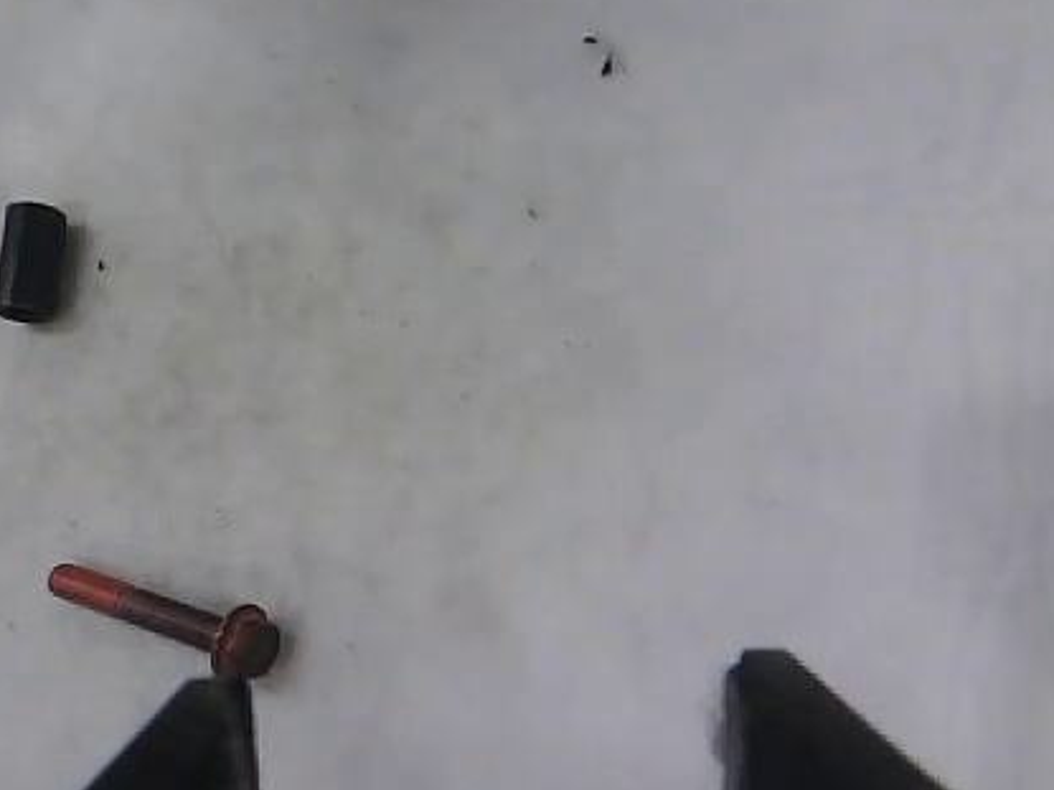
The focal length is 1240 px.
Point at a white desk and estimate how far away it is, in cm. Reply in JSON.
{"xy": [918, 201], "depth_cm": 31.4}
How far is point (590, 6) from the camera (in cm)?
36.2
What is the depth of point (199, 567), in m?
0.351
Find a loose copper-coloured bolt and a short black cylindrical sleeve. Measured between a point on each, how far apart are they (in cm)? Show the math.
Loose copper-coloured bolt: at (161, 615), depth ≈ 33.7 cm
Short black cylindrical sleeve: at (31, 260), depth ≈ 38.0 cm
Gap in the image plane ≈ 11.2 cm
Depth gap = 38.0 - 33.7 = 4.3 cm
Straight-line distance = √(gap in the image plane² + depth gap²) = √(11.2² + 4.3²) = 12.0 cm
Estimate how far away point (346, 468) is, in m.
0.344
